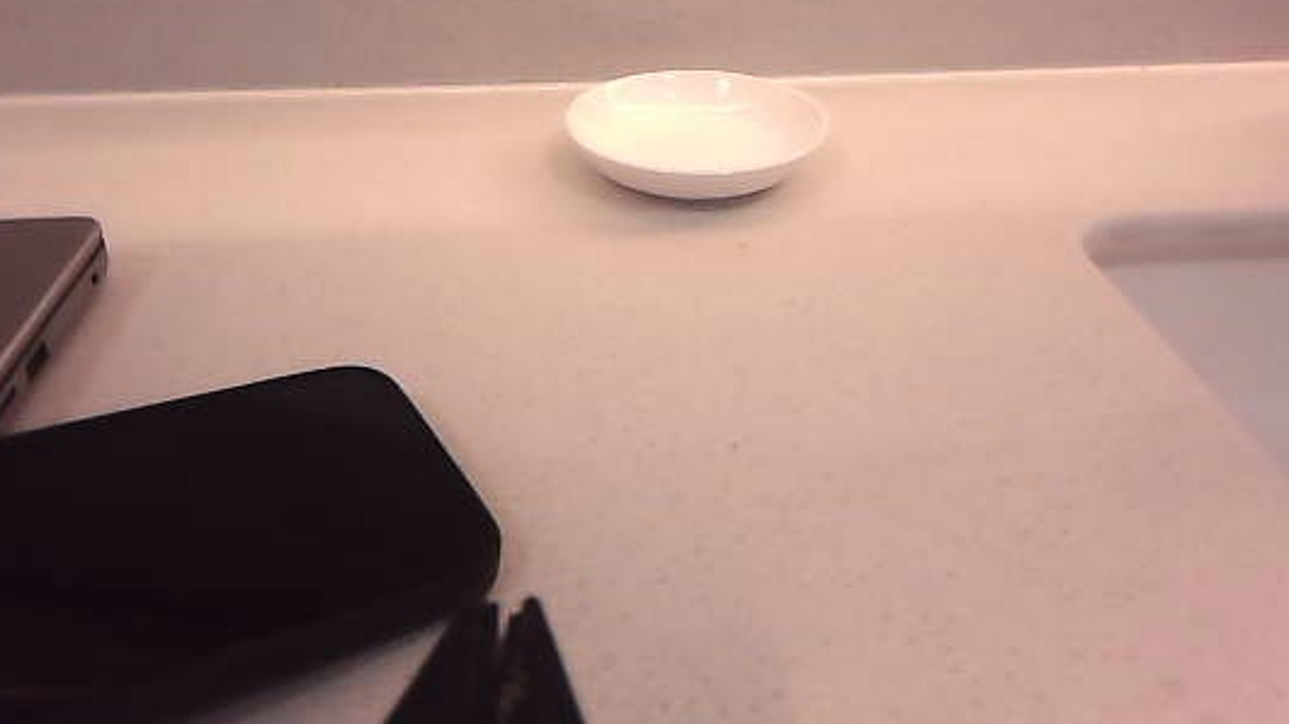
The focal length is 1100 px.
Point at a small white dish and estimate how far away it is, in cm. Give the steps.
Pixel: (697, 132)
Opposite edges: (569, 137), (828, 137)
Size in the image = 828 - 569 = 259 px
Actual size ≈ 9.9 cm
Depth = focal length × actual size / size in the image = 1100 × 9.9 / 259 = 42.0 cm
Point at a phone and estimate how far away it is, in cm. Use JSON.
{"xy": [185, 535], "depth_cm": 23.8}
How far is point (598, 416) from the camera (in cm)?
29.8
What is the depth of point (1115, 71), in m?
0.537
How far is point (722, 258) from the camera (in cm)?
37.5
